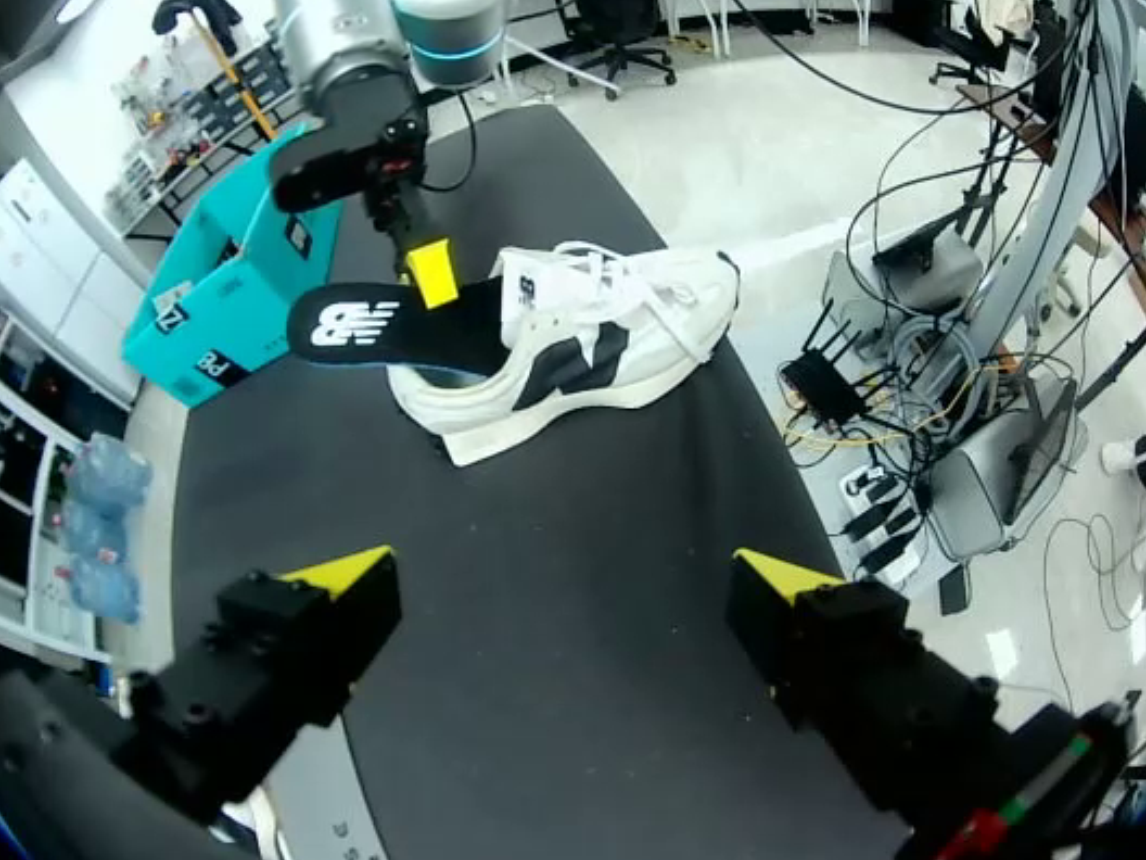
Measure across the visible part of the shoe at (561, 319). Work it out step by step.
Actual size ≈ 12.6 cm
Opposite edges: (539, 252), (590, 407)
Size in pixels = √((590 - 539)² + (407 - 252)²) = 163 px
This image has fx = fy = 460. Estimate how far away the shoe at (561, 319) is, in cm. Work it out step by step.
Depth = focal length · actual size / size in pixels = 460 · 12.6 / 163 = 35.6 cm
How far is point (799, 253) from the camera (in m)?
1.32
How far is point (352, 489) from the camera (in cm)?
39.4
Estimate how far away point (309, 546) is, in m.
0.38
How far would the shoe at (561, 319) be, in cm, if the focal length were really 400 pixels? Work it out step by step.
Depth = focal length · actual size / size in pixels = 400 · 12.6 / 163 = 30.9 cm
